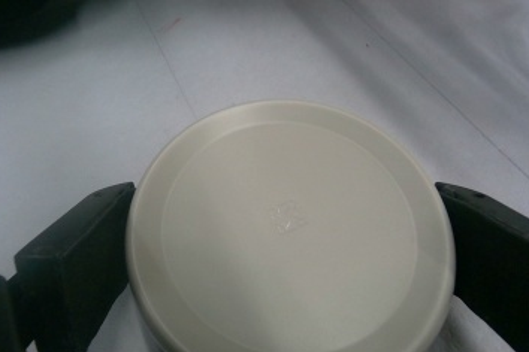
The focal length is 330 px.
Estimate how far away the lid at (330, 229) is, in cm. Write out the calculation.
Actual size ≈ 7.3 cm
Opposite edges: (127, 229), (449, 229)
Size in the image = 449 − 127 = 322 px
Distance = focal length × actual size ÷ size in the image = 330 × 7.3 ÷ 322 = 7.5 cm
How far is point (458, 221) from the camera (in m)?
0.077
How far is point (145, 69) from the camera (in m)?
0.140
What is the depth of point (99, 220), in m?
0.070
